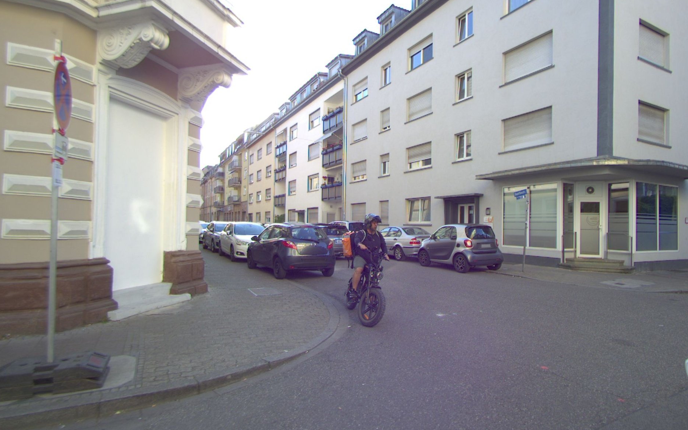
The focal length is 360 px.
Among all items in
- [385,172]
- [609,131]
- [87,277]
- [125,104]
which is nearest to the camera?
[87,277]

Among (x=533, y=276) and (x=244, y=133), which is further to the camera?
(x=244, y=133)

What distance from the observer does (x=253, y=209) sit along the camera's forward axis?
167ft

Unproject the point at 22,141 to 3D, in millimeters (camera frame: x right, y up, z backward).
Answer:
(-4104, 903, -4728)

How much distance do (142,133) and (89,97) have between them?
3.94ft

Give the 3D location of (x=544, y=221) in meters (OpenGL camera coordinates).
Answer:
(7.34, -0.22, -13.23)

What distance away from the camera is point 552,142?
12958mm

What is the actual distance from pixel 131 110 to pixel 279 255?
4631 millimetres

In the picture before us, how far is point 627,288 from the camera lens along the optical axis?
8673 mm

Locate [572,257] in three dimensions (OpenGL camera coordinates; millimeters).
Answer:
(8003, -1418, -12580)

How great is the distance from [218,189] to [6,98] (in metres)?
73.7

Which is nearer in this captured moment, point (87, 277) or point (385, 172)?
point (87, 277)

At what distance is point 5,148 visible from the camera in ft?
15.4

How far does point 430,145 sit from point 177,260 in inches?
576

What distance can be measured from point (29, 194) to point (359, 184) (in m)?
21.0

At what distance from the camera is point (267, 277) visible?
930 cm

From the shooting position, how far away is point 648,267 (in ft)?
41.0

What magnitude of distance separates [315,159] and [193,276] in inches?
994

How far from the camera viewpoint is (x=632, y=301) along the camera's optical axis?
6.98m

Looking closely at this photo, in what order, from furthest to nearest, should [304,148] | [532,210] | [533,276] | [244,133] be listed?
[244,133]
[304,148]
[532,210]
[533,276]

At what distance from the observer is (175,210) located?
22.8 ft

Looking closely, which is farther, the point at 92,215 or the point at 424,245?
the point at 424,245

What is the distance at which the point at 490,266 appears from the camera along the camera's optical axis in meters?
12.2
